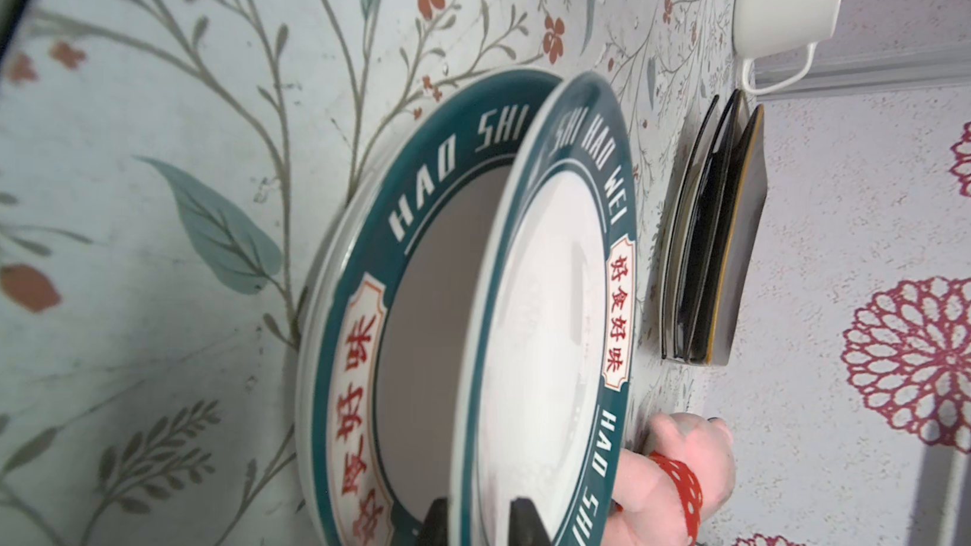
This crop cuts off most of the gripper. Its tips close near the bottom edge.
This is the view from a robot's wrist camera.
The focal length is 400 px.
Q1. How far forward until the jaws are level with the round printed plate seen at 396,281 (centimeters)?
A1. About 3.3 cm along the axis.

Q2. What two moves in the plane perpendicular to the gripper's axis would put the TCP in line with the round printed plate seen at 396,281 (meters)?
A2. Move the gripper 0.022 m left and 0.044 m up.

